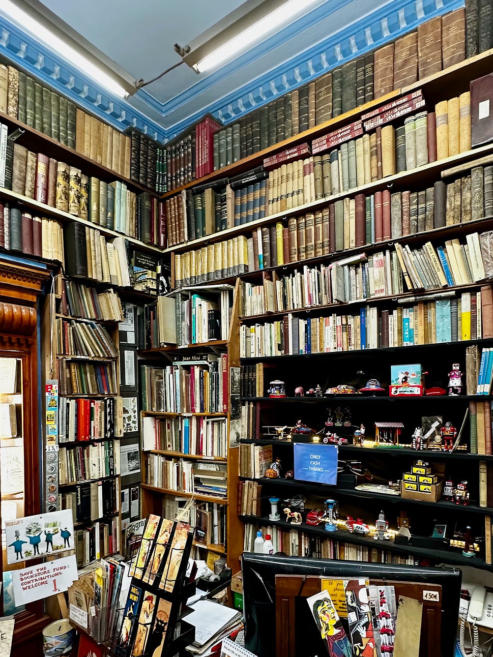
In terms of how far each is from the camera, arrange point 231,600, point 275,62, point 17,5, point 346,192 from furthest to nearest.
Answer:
point 275,62 → point 346,192 → point 17,5 → point 231,600

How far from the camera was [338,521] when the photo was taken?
7.17ft

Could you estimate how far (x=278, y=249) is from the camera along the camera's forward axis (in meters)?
2.73

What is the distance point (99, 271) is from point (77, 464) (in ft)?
4.41

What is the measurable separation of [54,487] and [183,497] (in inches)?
38.9

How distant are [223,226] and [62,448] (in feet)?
6.32

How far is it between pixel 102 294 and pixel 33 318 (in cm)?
55

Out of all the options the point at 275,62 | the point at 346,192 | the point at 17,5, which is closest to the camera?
the point at 17,5

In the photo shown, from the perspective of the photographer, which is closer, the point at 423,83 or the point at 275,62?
the point at 423,83

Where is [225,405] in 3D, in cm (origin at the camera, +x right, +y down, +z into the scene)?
(-15, 58, 282)

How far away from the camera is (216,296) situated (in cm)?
327

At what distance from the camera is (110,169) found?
317 centimetres

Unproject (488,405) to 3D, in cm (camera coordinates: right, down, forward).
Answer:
(117, 38, 180)

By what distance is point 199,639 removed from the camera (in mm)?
1228

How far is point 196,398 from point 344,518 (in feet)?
4.59

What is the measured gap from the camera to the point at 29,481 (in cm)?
243

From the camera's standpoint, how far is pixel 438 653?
0.83 meters

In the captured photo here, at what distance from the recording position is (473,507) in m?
1.70

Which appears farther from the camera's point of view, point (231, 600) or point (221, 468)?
point (221, 468)

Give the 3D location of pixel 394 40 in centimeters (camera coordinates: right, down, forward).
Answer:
(85, -158, 248)

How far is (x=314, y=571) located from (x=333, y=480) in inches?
49.4

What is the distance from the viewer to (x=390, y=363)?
2393 millimetres

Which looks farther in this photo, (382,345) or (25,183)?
(25,183)
